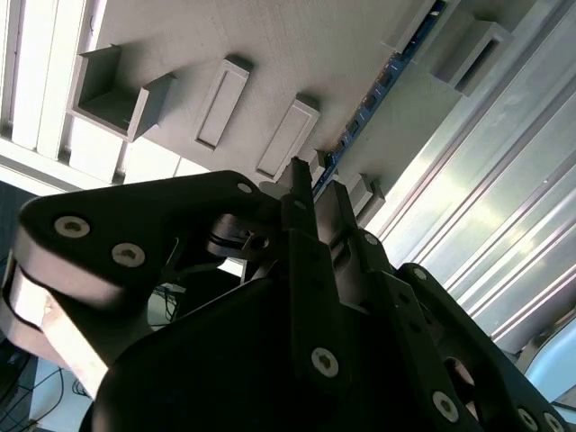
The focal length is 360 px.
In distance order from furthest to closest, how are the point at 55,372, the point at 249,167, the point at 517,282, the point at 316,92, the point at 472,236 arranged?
1. the point at 55,372
2. the point at 517,282
3. the point at 472,236
4. the point at 249,167
5. the point at 316,92

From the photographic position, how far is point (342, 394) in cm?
6.4

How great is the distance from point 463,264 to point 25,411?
2238mm

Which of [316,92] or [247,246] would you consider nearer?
[247,246]

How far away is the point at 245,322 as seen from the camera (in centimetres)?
7.6

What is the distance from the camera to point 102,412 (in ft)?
0.165

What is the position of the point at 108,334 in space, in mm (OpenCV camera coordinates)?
(-34, 23, 66)

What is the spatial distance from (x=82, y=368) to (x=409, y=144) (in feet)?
0.723

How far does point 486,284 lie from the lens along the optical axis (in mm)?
301

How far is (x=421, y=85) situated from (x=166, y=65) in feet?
0.507

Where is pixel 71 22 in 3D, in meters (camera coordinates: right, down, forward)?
(-0.128, -0.113, 0.209)

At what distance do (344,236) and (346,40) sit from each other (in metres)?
0.128

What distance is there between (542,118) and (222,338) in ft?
0.835

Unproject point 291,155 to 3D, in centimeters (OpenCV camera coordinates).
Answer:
(0.3, -3.7, 23.0)

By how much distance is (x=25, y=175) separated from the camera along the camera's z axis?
0.264m

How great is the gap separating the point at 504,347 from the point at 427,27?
1.010ft

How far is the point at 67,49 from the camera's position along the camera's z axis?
0.712 feet

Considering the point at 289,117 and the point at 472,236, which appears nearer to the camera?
the point at 289,117

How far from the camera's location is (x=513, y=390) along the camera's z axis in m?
0.088

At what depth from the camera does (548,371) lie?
0.300 meters

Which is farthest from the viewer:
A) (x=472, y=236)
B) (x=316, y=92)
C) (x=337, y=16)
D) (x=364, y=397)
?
(x=472, y=236)

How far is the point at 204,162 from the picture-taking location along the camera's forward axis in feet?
0.804

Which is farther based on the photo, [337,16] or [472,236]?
[472,236]
